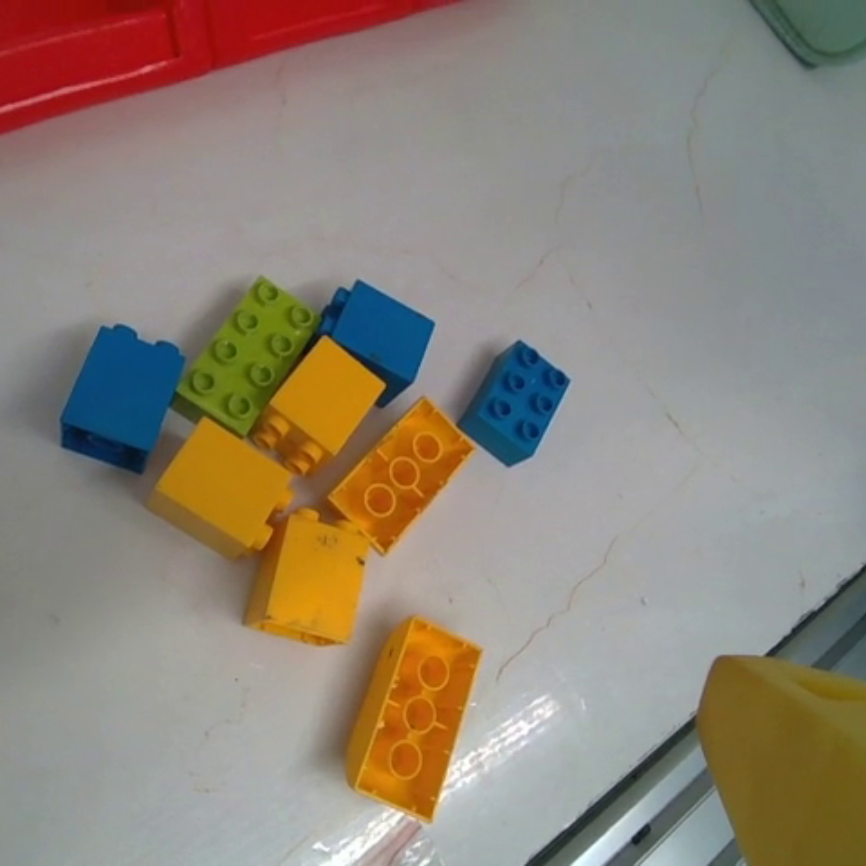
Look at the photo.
Prompt: If a cover slid in from the right edge of the image, would the yellow brick near (406, 731) be hidden after or before the green brick near (246, 361)?
a: after
b: before
Response: b: before

Prompt: Sweeping a vertical line from the image's left edge toward its right, would it reach the green brick near (246, 361) before the yellow brick near (406, 731)?
a: no
b: yes
Response: b: yes

